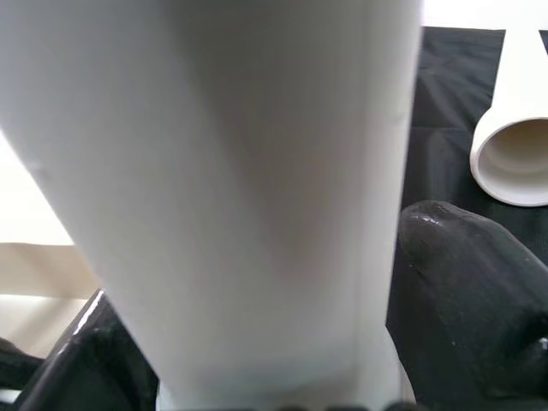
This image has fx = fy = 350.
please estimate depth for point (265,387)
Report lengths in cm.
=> 6.1 cm
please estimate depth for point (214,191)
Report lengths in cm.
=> 4.9 cm
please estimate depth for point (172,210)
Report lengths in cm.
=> 5.1 cm
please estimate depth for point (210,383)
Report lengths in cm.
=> 6.2 cm
